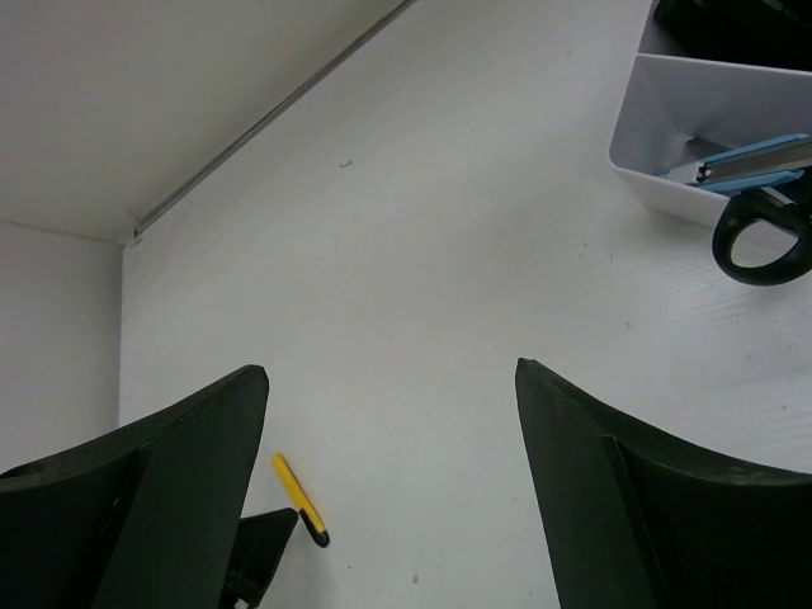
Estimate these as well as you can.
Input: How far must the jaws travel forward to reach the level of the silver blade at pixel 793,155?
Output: 3 inches
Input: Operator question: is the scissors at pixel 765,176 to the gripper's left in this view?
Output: No
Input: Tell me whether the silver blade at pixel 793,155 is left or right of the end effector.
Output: Right
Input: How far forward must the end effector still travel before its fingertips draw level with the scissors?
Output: 3 inches
